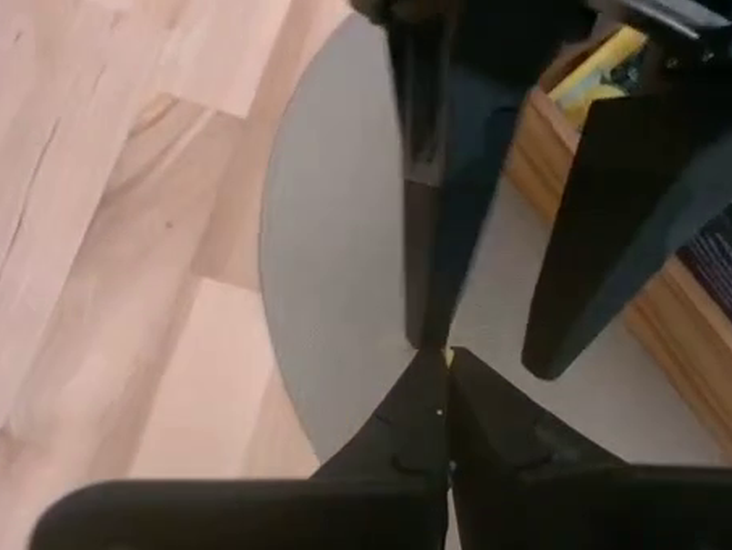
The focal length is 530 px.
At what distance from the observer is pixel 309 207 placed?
0.245 metres

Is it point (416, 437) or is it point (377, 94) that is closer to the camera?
point (416, 437)

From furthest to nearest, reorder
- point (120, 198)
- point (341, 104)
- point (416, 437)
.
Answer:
point (341, 104) → point (120, 198) → point (416, 437)

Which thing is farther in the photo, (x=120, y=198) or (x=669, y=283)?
(x=120, y=198)

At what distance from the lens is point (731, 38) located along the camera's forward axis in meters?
0.101

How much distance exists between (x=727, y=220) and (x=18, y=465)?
0.283 m

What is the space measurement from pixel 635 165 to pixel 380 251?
14.2cm

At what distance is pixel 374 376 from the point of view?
230 millimetres

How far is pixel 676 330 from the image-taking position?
224 millimetres

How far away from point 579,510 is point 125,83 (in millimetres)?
265

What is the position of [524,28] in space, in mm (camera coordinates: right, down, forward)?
(25, -39, 82)

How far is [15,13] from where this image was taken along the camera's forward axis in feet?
0.818

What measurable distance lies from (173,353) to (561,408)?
0.174 meters

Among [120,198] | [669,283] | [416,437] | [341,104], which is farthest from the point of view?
[341,104]

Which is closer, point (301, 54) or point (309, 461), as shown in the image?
point (309, 461)

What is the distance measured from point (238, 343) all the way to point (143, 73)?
0.135 m

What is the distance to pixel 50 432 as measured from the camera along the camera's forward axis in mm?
209

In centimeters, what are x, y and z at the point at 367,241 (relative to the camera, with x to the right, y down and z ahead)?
(0.1, -1.5, 24.5)

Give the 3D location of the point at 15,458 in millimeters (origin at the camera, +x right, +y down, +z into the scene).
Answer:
(-134, 70, 205)

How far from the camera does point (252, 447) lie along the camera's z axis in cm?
21.7

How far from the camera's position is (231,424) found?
218mm

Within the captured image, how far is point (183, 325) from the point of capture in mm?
225
